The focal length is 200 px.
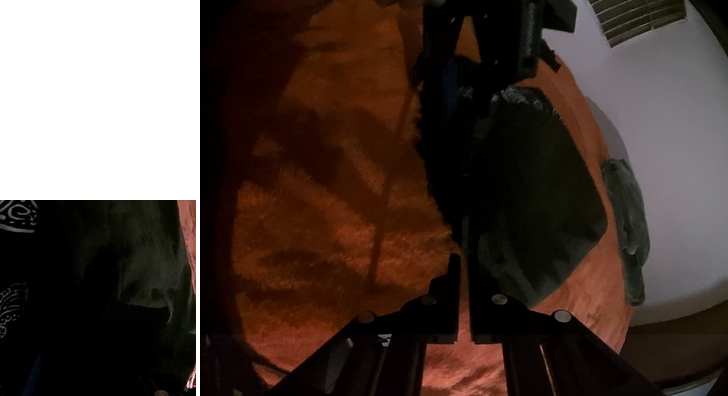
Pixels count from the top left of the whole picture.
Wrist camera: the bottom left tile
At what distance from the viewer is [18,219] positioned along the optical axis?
9.6cm

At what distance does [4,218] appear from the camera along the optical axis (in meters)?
0.092

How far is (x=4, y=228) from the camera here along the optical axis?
93 mm

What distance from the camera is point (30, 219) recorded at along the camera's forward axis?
0.325 feet

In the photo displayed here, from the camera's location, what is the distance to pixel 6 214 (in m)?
0.093

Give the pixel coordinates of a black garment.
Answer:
(87, 256)
